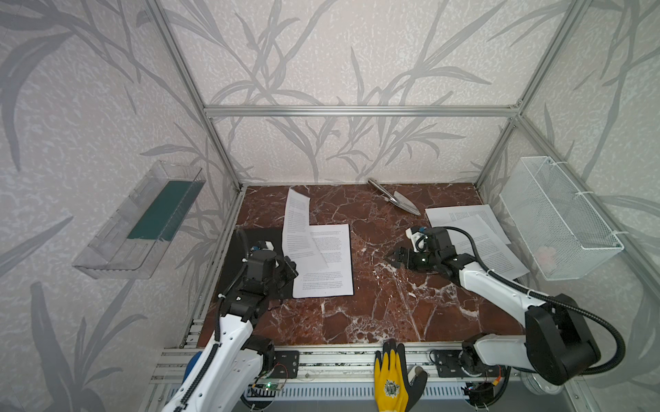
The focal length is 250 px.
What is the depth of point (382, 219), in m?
1.106
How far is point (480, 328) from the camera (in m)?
0.828
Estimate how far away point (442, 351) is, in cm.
77.5
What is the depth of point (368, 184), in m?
1.228
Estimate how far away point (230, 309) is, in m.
0.536
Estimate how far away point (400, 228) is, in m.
1.084
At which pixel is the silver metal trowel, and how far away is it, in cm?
(399, 198), 116.8 cm
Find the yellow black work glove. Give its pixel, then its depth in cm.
(394, 391), 69.5 cm
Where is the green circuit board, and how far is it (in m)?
(270, 386), 0.722 m
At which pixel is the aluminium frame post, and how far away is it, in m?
(231, 170), 1.174 m
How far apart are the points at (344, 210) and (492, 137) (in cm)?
71.3
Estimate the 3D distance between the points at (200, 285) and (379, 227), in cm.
73.9
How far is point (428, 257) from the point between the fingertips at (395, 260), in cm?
14.5
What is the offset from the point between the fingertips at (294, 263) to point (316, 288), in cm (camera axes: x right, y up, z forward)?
5.9, -11.0, 8.9
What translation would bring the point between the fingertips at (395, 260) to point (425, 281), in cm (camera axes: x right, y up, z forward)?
12.1, -8.9, 5.6
